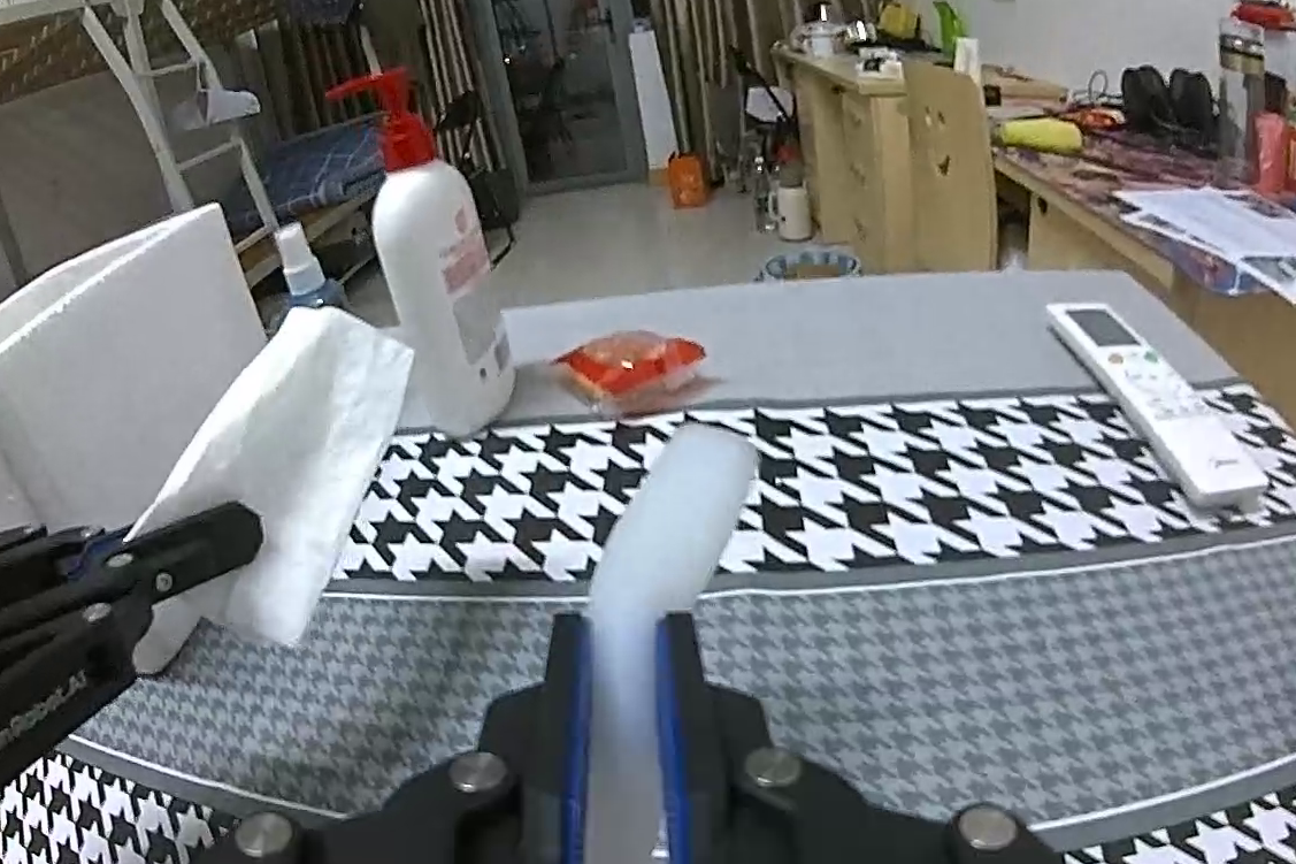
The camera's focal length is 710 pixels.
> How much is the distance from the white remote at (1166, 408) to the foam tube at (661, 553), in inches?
Estimated: 11.6 in.
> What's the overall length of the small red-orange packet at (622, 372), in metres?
Around 0.075 m long.
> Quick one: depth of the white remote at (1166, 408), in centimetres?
The camera is 26.9 cm from the white remote at (1166, 408).
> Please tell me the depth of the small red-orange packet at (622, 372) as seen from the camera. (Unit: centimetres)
About 36.6 cm.
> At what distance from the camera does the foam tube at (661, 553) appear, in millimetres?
Around 134 mm.
